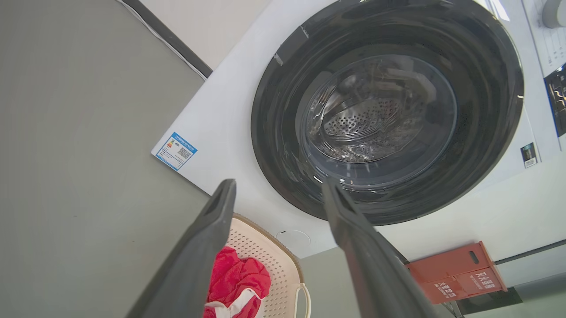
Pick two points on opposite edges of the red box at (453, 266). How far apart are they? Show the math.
Actual size ≈ 23.2 cm
Endpoints: (448, 250), (463, 298)
Size in the image = √((463 - 448)² + (298 - 250)²) = 50 px
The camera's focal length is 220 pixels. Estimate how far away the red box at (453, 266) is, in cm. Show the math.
Distance from the camera = focal length × actual size / size in the image = 220 × 23.2 / 50 = 102.1 cm
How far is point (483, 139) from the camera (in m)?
0.38
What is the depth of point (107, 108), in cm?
55.0
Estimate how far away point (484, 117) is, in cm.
36.2
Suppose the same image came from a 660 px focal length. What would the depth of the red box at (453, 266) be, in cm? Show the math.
Distance from the camera = focal length × actual size / size in the image = 660 × 23.2 / 50 = 306.2 cm
